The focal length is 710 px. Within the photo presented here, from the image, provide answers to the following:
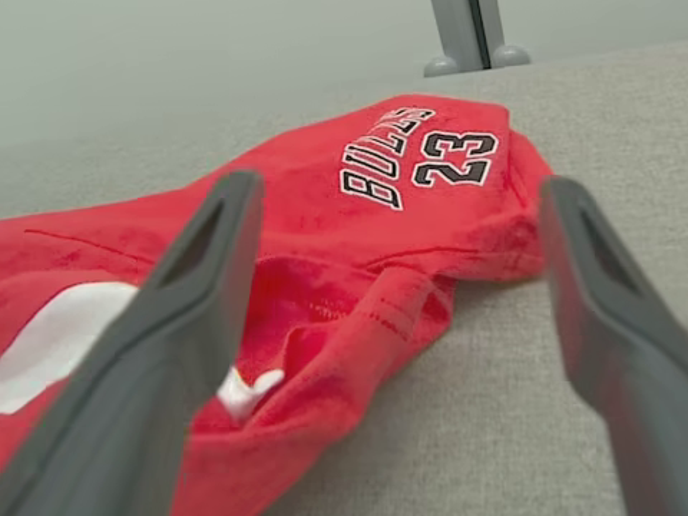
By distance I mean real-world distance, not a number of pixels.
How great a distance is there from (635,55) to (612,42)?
30.3 cm

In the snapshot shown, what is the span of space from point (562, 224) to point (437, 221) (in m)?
0.163

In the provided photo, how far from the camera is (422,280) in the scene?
0.753 feet

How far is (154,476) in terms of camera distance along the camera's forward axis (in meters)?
0.075

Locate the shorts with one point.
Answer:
(69, 337)

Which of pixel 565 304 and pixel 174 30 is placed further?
pixel 174 30

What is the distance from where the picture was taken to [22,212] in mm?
416

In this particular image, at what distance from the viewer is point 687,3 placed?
0.594m

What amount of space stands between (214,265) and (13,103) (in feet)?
2.953

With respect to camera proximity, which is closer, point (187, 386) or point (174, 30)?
point (187, 386)

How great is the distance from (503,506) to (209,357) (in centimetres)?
13.3

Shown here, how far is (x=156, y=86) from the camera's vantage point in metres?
0.805

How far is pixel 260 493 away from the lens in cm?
19.6

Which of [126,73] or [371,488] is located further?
[126,73]

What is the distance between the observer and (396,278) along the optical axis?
8.96 inches

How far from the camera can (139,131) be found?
479 millimetres

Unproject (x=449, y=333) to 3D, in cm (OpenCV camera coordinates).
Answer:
(3.6, 2.5, 24.2)

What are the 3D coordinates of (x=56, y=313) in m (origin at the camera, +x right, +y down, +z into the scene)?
(-0.092, 0.017, 0.238)
